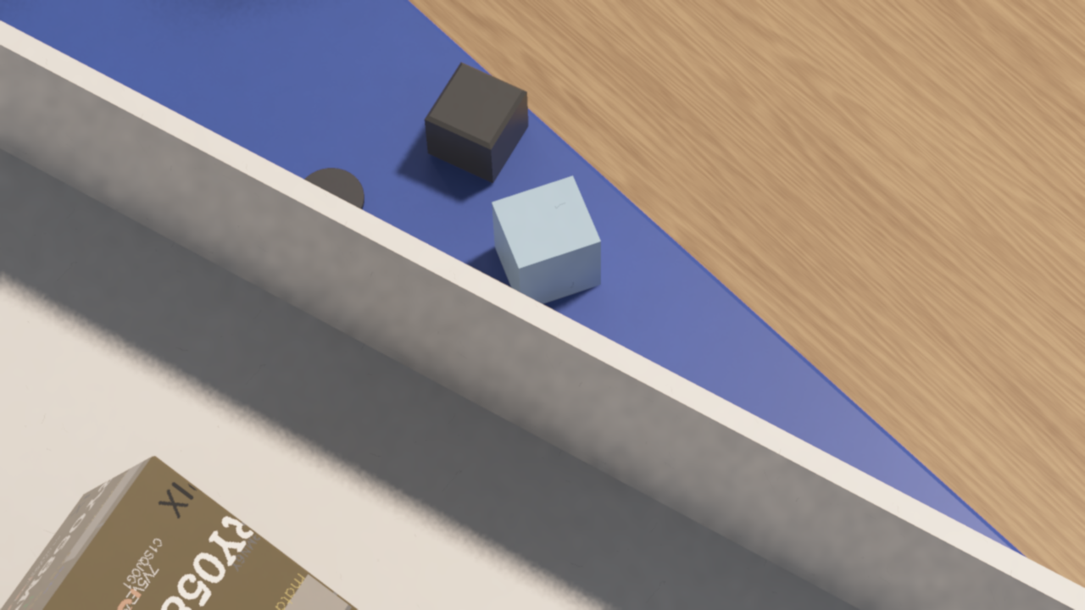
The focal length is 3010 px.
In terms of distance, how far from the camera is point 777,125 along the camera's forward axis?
2.009m

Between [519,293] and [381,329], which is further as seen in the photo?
[381,329]

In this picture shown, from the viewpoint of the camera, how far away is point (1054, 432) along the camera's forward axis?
190.3 centimetres

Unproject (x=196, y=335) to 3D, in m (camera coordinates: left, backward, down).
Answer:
(0.102, -0.887, 0.009)

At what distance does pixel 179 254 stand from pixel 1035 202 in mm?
1164

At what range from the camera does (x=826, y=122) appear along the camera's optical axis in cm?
201.0

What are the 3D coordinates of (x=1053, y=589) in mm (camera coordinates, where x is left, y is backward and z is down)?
(-130, -769, 72)

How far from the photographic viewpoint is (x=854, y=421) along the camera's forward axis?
2.873 ft

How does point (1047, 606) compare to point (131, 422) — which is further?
point (131, 422)

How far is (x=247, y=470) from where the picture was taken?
2.843 ft

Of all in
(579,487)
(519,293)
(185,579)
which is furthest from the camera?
(579,487)

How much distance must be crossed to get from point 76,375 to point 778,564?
21.2 cm

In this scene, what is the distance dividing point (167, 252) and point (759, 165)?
1.128 meters

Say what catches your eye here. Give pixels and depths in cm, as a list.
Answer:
- block (548, 241): 87.4 cm

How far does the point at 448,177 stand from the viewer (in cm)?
91.5

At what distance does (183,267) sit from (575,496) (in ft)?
0.454

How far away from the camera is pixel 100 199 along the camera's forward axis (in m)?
0.906

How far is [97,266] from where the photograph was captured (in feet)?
2.946
